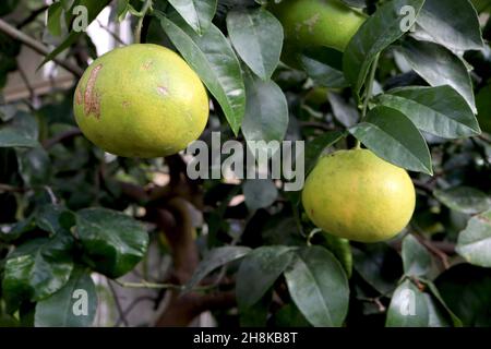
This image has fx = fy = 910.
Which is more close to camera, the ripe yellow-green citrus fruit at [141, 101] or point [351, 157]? the ripe yellow-green citrus fruit at [141, 101]
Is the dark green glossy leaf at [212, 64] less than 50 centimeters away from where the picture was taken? no
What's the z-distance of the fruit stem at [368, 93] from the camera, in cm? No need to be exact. 87 centimeters
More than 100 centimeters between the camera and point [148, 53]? no
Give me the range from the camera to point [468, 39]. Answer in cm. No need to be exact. 85 centimeters
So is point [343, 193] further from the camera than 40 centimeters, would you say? yes
